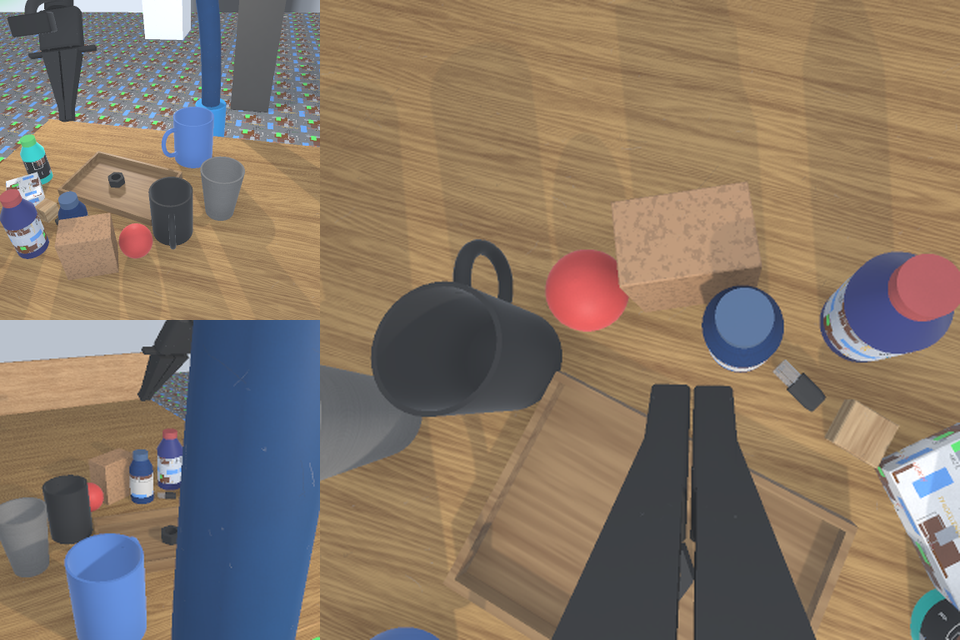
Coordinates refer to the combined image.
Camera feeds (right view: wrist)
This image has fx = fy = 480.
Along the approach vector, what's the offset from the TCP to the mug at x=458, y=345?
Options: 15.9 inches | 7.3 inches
7.3 inches

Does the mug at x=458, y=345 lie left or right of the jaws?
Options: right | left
left

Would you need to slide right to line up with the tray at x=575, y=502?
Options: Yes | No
No

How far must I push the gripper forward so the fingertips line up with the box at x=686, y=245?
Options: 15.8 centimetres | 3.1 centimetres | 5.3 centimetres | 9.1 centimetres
15.8 centimetres

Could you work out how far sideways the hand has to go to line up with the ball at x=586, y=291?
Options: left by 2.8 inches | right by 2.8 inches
left by 2.8 inches

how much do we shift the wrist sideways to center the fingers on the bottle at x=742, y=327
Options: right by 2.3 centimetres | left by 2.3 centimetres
right by 2.3 centimetres

